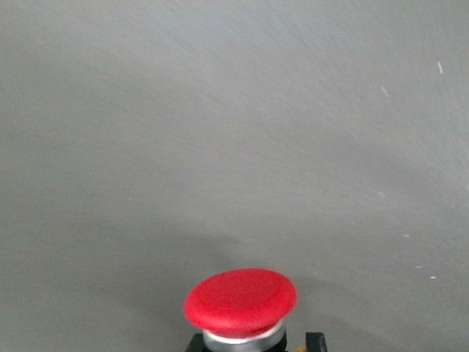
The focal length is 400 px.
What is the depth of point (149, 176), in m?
0.190
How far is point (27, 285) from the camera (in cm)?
20.9
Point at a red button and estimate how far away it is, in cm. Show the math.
Location: (238, 302)
Opposite edges: (185, 302), (295, 302)
Size in the image = 295 − 185 = 110 px
Physical size ≈ 3.7 cm
Depth = focal length × physical size / size in the image = 400 × 3.7 / 110 = 13.5 cm
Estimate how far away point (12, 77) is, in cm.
18.3
